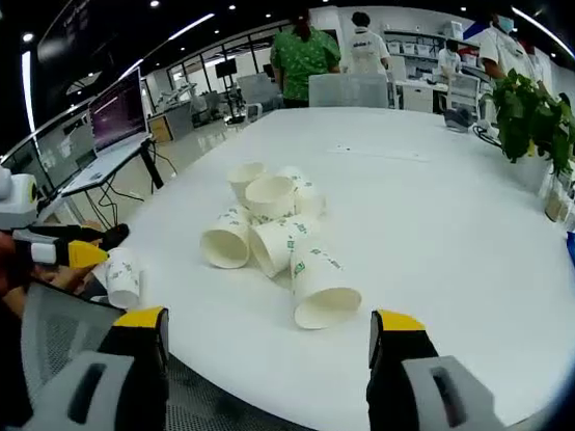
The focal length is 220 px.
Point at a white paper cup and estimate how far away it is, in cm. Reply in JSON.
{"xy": [274, 238], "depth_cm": 26.3}
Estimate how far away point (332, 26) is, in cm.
291.7
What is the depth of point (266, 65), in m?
3.63
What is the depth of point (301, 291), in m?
0.20
